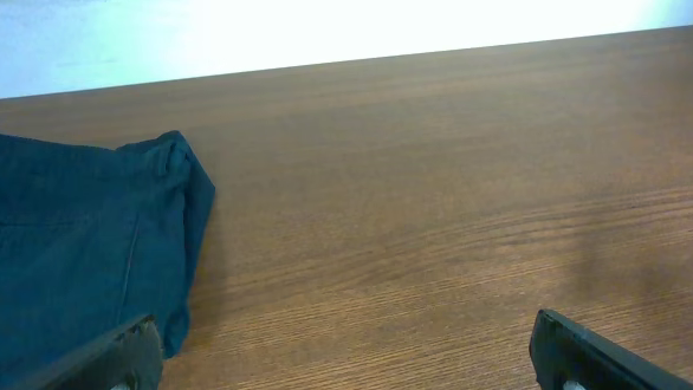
The point at (647,339) is at a depth of 25 cm.
Between the point at (583,26) and the point at (431,383), the one more in the foreground is the point at (431,383).
Of the point at (615,148) and the point at (205,10), the camera is farther from the point at (205,10).
Measured in 3D, the distance from the point at (431,383) to the point at (647,339) is 15 cm.
The depth at the point at (153,82) is 56 cm.
The point at (308,369) is at a depth of 24 cm.
